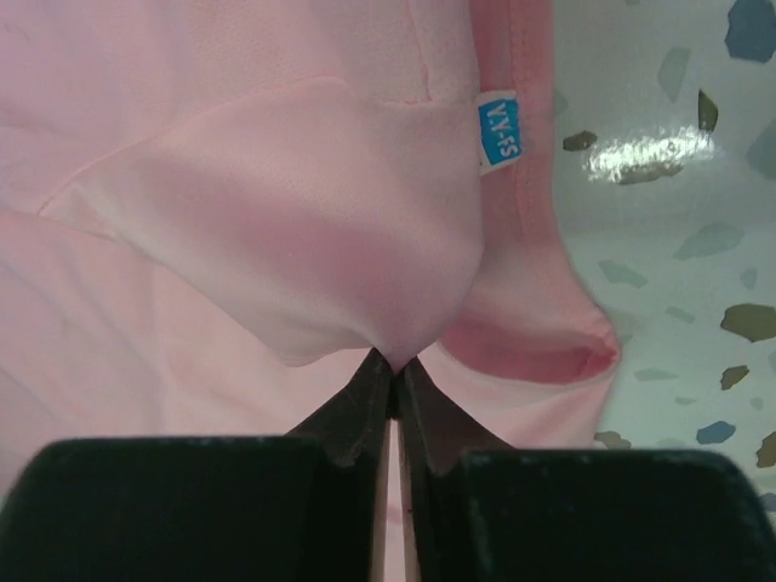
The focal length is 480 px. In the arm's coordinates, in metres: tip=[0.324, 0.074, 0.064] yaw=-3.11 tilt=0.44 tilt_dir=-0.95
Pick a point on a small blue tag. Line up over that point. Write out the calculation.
Small blue tag: at (500, 109)
Where the gripper would land: (428, 279)
Error right in the image ≈ 0.022 m
Error up in the image ≈ 0.067 m
Image right, in the arm's axes = (cos(yaw), sin(yaw)) = (cos(-3.11), sin(-3.11)) = (-1.000, -0.032)
Image up, in the arm's axes = (-sin(yaw), cos(yaw)) = (0.032, -1.000)
Move = error right * image right + error up * image up = 0.022 * (-1.000, -0.032) + 0.067 * (0.032, -1.000) = (-0.020, -0.068) m
Target = tip + move = (0.324, 0.074) + (-0.020, -0.068) = (0.304, 0.006) m
Distance to move = sqrt((-0.020)^2 + (-0.068)^2) = 0.071 m
Lined up before the move (within 0.02 m)? 0.071 >= 0.02, so no
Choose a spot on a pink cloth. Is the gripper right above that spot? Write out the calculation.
Pink cloth: at (246, 200)
Where the gripper would land: (428, 279)
Error right in the image ≈ -0.060 m
Error up in the image ≈ 0.037 m
Image right, in the arm's axes = (cos(yaw), sin(yaw)) = (cos(-3.11), sin(-3.11)) = (-1.000, -0.032)
Image up, in the arm's axes = (-sin(yaw), cos(yaw)) = (0.032, -1.000)
Move = error right * image right + error up * image up = -0.060 * (-1.000, -0.032) + 0.037 * (0.032, -1.000) = (0.061, -0.035) m
Target = tip + move = (0.324, 0.074) + (0.061, -0.035) = (0.385, 0.039) m
Distance to move = sqrt(0.061^2 + (-0.035)^2) = 0.070 m
Lined up (within 0.02 m)? 0.070 >= 0.02, so no
